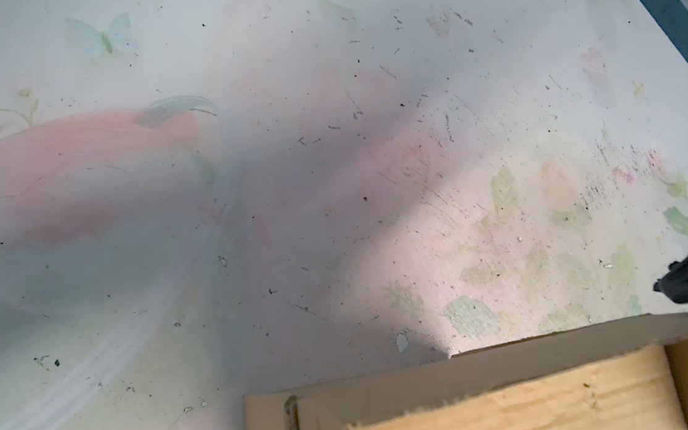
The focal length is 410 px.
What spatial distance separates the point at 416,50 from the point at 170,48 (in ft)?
0.699

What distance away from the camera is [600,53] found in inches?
19.71

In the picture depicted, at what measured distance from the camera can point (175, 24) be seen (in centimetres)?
33.3

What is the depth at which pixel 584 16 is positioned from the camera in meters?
0.514

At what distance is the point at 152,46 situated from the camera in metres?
0.320

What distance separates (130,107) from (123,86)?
16 millimetres

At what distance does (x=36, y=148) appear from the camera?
0.268 meters

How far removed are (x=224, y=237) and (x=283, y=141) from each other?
0.086 m

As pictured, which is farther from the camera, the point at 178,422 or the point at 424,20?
the point at 424,20

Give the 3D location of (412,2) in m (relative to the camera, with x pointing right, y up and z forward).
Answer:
(0.066, 0.186, 0.427)

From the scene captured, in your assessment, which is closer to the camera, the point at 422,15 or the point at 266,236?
the point at 266,236

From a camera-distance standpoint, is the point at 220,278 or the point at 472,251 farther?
the point at 472,251

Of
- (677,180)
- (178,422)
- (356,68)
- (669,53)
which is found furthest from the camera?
(669,53)

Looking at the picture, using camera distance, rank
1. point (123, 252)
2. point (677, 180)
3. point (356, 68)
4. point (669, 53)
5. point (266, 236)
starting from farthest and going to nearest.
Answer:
point (669, 53)
point (677, 180)
point (356, 68)
point (266, 236)
point (123, 252)

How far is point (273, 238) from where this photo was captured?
294 millimetres

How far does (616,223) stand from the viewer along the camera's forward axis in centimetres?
41.1

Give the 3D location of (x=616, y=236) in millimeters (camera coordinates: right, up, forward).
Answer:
(266, -23, 405)

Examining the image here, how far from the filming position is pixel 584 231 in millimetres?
394

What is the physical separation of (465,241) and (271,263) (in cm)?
16.3

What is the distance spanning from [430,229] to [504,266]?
0.238 ft

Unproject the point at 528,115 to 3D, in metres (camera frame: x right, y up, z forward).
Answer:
(0.182, 0.087, 0.425)

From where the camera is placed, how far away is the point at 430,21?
1.395ft

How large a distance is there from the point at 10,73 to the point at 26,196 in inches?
3.20
